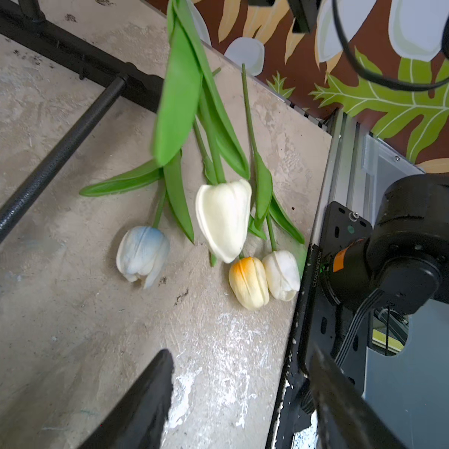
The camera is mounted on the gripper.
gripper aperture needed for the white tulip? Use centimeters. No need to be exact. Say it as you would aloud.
three centimetres
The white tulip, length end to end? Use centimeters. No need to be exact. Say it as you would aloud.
four centimetres
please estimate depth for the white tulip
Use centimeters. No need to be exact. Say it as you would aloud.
fifteen centimetres
